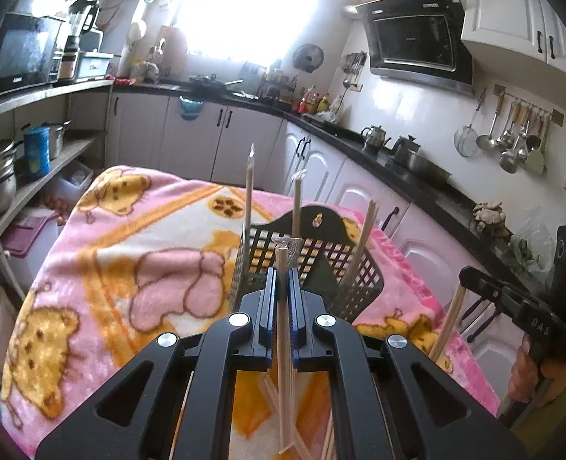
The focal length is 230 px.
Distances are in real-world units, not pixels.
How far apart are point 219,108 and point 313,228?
1.399 meters

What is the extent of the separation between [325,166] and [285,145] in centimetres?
51.6

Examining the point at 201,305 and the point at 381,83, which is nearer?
the point at 201,305

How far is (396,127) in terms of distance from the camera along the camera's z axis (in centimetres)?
126.4

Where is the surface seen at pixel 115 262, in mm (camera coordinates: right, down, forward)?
(-246, 51, 271)

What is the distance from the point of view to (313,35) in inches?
61.77

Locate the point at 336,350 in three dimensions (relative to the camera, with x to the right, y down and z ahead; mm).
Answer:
(17, 38, 63)

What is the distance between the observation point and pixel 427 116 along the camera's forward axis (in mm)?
1033

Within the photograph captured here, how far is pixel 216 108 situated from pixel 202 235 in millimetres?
1269

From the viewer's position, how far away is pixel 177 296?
11.06 inches

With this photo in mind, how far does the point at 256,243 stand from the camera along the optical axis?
0.923ft

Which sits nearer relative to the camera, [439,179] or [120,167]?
[120,167]

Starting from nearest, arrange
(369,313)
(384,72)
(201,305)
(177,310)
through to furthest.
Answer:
1. (177,310)
2. (201,305)
3. (369,313)
4. (384,72)

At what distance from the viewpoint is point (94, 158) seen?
3.667 ft

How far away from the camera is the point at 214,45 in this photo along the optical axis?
1475mm

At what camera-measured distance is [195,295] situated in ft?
0.963

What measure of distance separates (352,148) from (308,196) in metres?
0.394

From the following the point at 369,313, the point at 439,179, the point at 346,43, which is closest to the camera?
the point at 369,313

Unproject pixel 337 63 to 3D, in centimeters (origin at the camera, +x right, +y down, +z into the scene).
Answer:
(54.7, -163.5, 179.1)

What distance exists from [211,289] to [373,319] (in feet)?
0.895

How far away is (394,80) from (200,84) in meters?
1.361

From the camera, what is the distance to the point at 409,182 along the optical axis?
628 millimetres
